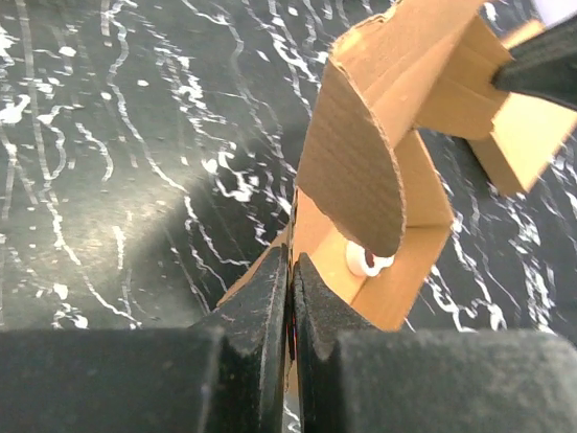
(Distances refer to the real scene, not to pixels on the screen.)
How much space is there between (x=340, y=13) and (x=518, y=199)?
11.26 inches

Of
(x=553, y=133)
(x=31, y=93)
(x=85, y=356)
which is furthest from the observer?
(x=553, y=133)

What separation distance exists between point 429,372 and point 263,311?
0.06 metres

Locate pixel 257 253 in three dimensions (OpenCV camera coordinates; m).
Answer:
(-0.023, 0.027, 0.302)

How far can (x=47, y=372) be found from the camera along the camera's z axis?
32 mm

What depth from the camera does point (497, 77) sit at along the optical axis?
0.746 feet

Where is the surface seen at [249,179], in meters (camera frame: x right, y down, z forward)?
(-0.029, -0.028, 0.309)

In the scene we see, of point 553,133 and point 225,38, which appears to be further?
point 553,133

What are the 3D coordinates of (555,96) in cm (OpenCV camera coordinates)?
(15.1, -6.8, 22.6)

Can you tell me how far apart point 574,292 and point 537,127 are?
202 millimetres

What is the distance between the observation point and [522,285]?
0.43m

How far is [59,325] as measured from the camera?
0.24m

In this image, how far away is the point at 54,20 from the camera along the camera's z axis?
10.45 inches

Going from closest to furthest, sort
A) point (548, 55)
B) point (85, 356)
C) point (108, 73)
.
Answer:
point (85, 356) < point (548, 55) < point (108, 73)

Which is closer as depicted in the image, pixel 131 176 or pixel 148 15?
pixel 131 176

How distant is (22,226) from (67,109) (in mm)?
78

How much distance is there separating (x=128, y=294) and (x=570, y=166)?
0.55m

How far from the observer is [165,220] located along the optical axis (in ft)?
0.91

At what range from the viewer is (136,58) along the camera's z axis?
28.6 centimetres

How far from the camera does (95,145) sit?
264mm

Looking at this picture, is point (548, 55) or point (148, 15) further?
point (148, 15)

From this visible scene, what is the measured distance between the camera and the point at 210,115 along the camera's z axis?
0.30 meters

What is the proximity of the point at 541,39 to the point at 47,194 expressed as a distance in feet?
0.97
